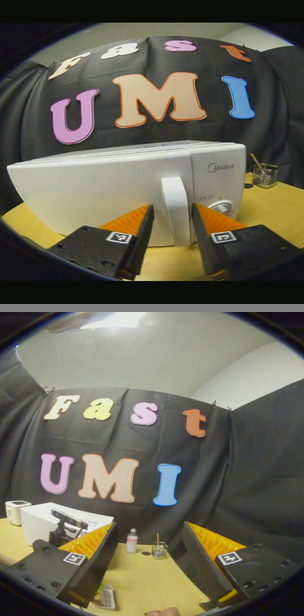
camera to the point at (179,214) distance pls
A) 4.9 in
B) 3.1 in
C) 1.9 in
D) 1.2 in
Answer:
A
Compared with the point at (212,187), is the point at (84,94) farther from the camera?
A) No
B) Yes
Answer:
B
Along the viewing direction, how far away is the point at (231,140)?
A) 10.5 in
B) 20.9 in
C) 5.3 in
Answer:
B
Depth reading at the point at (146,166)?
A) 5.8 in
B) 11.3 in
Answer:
A
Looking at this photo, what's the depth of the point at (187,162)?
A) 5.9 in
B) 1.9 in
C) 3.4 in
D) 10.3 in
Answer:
A
